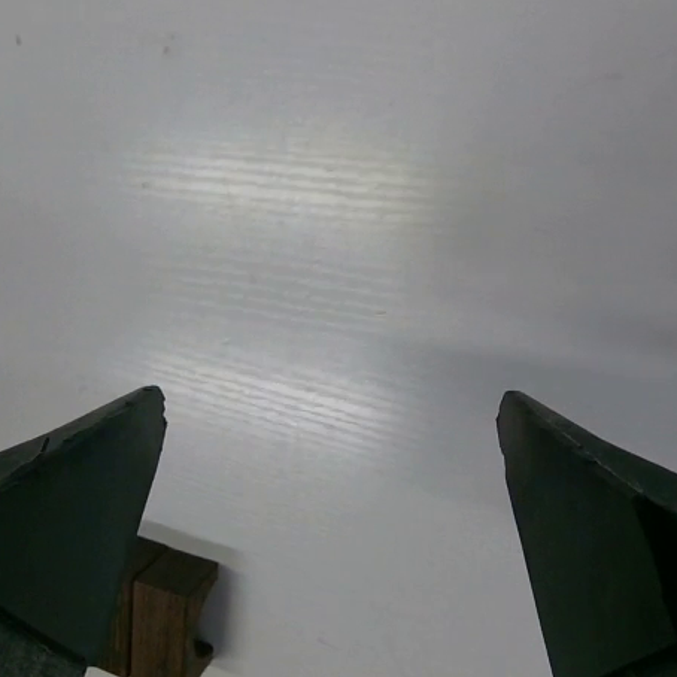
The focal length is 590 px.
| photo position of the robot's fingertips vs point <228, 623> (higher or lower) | Higher |
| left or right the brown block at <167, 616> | Left |
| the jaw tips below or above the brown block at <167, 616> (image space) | Above |
